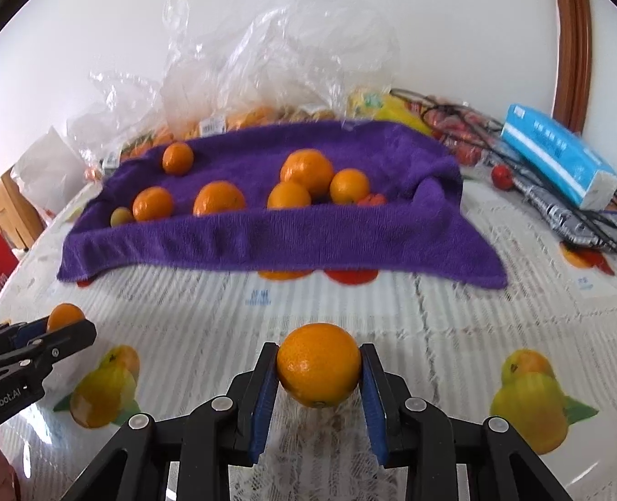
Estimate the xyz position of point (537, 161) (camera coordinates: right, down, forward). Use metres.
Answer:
(0.271, -0.117, 0.241)

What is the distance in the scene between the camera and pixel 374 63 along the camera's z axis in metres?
0.268

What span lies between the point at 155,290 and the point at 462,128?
37.7 centimetres

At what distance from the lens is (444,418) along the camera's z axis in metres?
0.062

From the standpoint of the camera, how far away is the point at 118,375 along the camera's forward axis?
13.2cm

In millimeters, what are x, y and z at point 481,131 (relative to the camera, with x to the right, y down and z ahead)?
(218, -161, 289)

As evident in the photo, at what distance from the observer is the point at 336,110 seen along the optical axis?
0.315 meters

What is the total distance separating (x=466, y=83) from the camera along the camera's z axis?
1.291 feet

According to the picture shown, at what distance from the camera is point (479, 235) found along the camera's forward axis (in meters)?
0.158

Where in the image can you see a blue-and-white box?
(559,157)

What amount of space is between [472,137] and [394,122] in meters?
0.098

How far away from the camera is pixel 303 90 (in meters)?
0.350

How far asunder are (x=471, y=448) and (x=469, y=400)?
0.062 meters

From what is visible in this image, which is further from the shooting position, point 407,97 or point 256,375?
point 407,97

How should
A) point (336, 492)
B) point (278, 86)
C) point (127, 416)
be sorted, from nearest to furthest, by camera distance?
1. point (336, 492)
2. point (127, 416)
3. point (278, 86)

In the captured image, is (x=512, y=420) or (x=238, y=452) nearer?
(x=238, y=452)

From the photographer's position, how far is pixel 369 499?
7.6 centimetres

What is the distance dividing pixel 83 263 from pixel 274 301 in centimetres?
18.6
